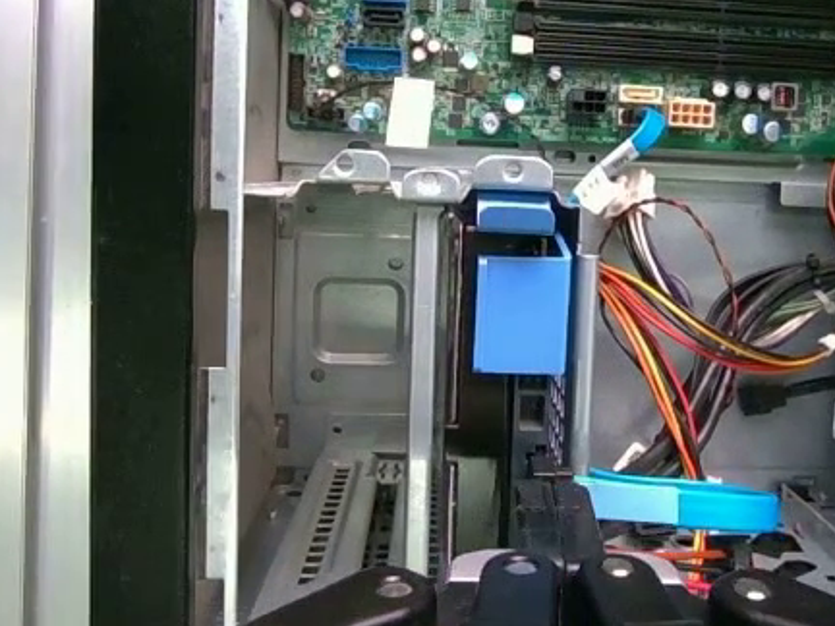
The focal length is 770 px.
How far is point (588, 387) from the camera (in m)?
0.182
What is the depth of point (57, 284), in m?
0.312
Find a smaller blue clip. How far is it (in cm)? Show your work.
Position in the image: (660, 501)
Endpoints: (675, 527), (680, 479)
Span in pixels = sqrt((680 - 675)^2 + (527 - 479)^2) = 48 px
True span: about 1.3 cm
Distance from the camera = focal length * true span / span in pixels = 770 * 1.3 / 48 = 20.9 cm
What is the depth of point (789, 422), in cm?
33.9
